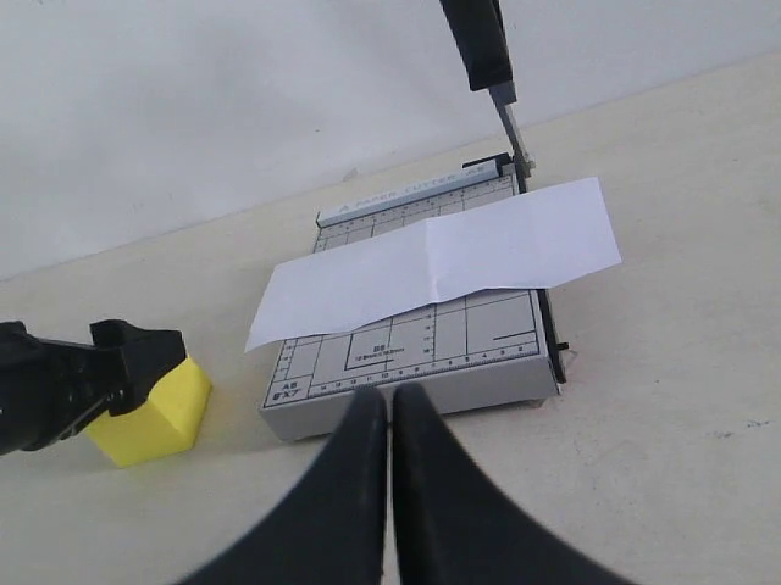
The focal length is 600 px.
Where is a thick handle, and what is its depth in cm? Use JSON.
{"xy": [476, 18], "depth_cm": 26.1}
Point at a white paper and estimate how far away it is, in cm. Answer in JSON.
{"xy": [543, 238], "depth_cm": 39.5}
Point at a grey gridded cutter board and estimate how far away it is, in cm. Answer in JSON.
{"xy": [476, 347], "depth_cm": 34.0}
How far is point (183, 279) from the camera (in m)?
0.640
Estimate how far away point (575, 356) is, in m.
0.358
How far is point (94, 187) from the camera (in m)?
0.729
